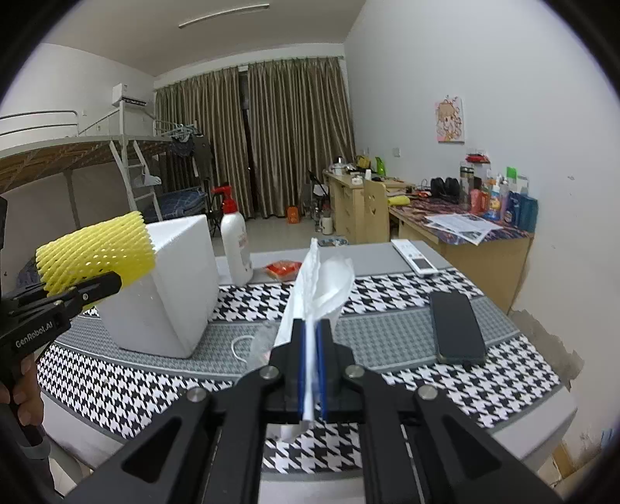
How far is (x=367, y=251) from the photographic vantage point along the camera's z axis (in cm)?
58.5

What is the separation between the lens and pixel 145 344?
11.02 inches

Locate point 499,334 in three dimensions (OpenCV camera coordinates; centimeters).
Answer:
(29.7, 11.0, 27.3)

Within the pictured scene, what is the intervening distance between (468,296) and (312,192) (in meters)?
3.199

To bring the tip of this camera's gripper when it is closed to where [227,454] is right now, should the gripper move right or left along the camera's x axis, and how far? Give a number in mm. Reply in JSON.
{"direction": "left", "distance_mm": 20}

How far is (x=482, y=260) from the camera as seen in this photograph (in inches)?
27.01

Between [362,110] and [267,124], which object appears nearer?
[362,110]

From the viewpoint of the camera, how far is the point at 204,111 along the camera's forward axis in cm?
305.4

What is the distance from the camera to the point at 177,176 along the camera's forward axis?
347.7 cm

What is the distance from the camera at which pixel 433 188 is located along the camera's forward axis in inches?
46.88

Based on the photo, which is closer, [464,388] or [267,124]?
[464,388]

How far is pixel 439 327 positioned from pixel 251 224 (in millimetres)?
3635

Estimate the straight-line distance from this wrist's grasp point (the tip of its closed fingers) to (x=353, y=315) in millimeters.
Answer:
251

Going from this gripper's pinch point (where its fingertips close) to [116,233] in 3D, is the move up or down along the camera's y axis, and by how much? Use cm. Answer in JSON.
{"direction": "up", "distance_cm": 6.2}

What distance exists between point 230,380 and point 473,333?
33.7cm

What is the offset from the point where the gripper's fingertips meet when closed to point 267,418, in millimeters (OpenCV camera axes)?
(-15, 12, -67)

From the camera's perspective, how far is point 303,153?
3.546m

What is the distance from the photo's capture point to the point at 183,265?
0.297 meters

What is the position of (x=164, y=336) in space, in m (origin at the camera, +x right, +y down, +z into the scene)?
(-0.199, 0.098, 0.270)

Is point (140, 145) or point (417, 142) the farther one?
point (140, 145)

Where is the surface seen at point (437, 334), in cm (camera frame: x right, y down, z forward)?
(17.7, 9.8, 28.7)

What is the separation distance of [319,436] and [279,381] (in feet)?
0.584

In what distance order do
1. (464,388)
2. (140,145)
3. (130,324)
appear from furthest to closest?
(140,145), (130,324), (464,388)

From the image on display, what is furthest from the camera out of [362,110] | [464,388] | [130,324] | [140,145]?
[362,110]

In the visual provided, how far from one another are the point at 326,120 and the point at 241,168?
1.582 m

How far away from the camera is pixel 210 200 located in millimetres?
3668

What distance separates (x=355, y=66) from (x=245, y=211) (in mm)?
2967
